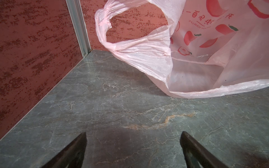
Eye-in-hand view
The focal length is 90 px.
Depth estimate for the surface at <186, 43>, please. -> about 389 millimetres
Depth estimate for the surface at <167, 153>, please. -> about 171 millimetres
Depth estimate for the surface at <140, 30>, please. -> about 386 millimetres
